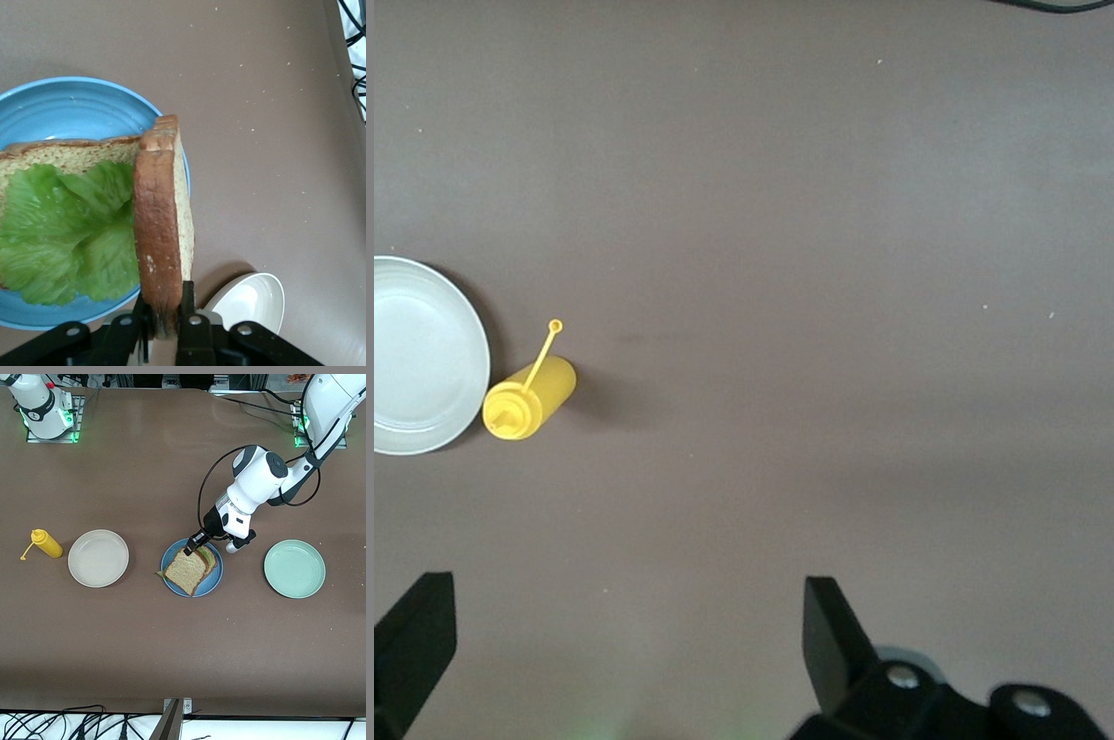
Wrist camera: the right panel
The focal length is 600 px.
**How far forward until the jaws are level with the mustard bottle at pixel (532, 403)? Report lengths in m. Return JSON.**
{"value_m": 0.297}

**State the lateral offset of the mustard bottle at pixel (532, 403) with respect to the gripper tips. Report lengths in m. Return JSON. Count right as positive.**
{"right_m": -0.095}

